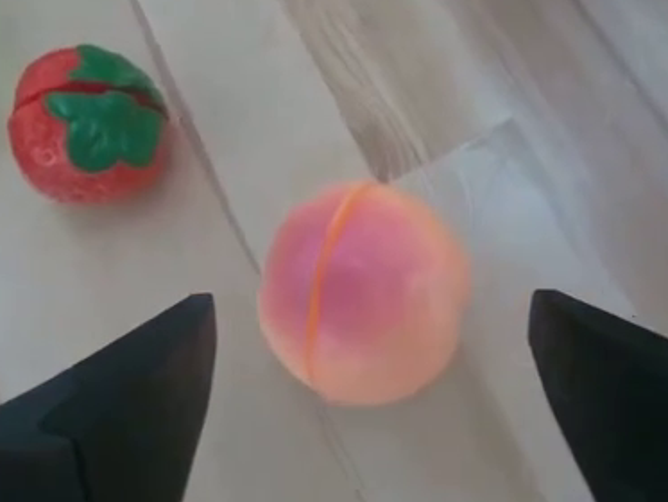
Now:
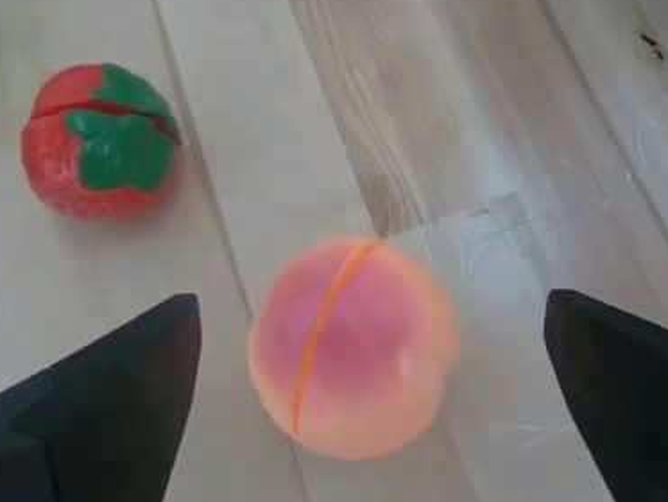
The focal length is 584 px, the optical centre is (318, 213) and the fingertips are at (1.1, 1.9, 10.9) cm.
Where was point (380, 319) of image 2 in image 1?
[386, 261]
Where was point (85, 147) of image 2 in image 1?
[70, 130]
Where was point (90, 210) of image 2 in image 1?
[87, 193]
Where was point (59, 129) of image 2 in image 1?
[42, 116]
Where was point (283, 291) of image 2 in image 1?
[284, 242]
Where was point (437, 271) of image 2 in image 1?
[442, 208]
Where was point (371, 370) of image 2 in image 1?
[382, 313]
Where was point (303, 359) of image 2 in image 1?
[311, 307]
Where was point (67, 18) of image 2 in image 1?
[43, 11]
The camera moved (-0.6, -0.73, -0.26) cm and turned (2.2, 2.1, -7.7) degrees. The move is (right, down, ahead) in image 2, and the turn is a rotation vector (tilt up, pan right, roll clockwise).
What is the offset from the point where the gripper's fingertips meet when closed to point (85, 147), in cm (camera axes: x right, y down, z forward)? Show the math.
In image 1: (70, 130)
Lens distortion: small
With the camera's turn undone = (70, 130) rotated by (-2.2, -2.1, 7.7) degrees = (58, 117)
Shift in y = 117 - 147 = -30 px
Pixels from centre = 117 - 213 = -96 px
Depth = (focal length × move down - pixels from centre × move ahead) / shift = (584 × (-0.73) - (-96) × (-0.26)) / (-30) = (-426.32 - 24.96) / (-30) = -451.28 / (-30) = 15.0 cm
Right of the camera = (x - centre x) × depth / focal length = (85 - 318) × 15.0 / 584 = -6.0 cm
Down from the camera = (y - centre y) × depth / focal length = (147 - 213) × 15.0 / 584 = -1.7 cm
From the fingertips = (right, down, depth) - fingertips = (-6.0, -1.7, 15.0) - (1.1, 1.9, 10.9) = (-7.1, -3.6, 4.1) cm
If I closed now, would that point be between the fingertips? no
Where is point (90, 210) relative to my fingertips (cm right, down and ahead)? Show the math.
In image 1: (87, 193)
Lens distortion: small
With the camera's turn undone = (87, 193) rotated by (-2.2, -2.1, 7.7) degrees = (66, 183)
Shift in y = 183 - 210 = -27 px
Pixels from centre = 183 - 213 = -30 px
Depth = (focal length × move down - pixels from centre × move ahead) / shift = (584 × (-0.73) - (-30) × (-0.26)) / (-27) = (-426.32 - 7.8) / (-27) = -434.12 / (-27) = 16.1 cm
Right of the camera = (x - centre x) × depth / focal length = (90 - 318) × 16.1 / 584 = -6.3 cm
Down from the camera = (y - centre y) × depth / focal length = (210 - 213) × 16.1 / 584 = -0.1 cm
From the fingertips = (right, down, depth) - fingertips = (-6.3, -0.1, 16.1) - (1.1, 1.9, 10.9) = (-7.4, -2.0, 5.2) cm
If I closed now, would that point be between the fingertips? no
